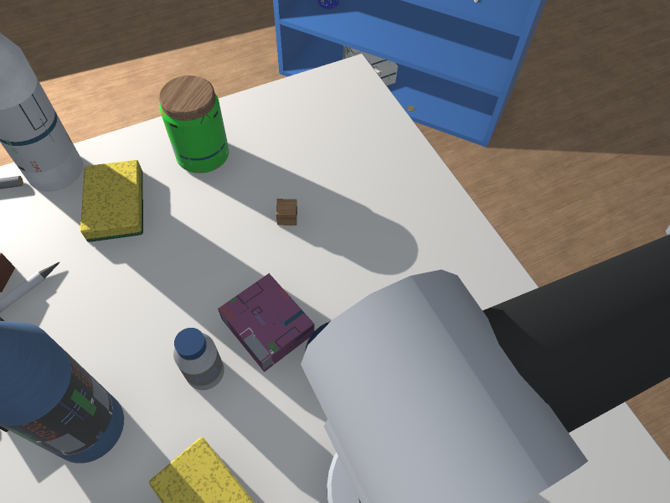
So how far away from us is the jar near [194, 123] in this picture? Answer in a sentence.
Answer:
Seen from the camera, the jar near [194, 123] lies at a depth of 702 mm.
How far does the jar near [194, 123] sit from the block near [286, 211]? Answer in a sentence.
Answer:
The block near [286, 211] and the jar near [194, 123] are 159 mm apart.
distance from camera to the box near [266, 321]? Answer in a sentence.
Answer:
The distance between the camera and the box near [266, 321] comes out to 637 mm.
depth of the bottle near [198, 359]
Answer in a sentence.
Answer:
Relative to the camera, the bottle near [198, 359] sits at a depth of 567 mm.
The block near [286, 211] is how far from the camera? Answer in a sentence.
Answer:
The block near [286, 211] lies at roughly 723 mm from the camera.
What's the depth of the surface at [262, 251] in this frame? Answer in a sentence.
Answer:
As far as I can tell, the surface at [262, 251] is 721 mm from the camera.
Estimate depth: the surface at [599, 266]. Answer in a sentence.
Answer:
The z-distance from the camera to the surface at [599, 266] is 349 mm.
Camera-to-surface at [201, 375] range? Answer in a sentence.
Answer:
The camera is separated from the surface at [201, 375] by 585 mm.
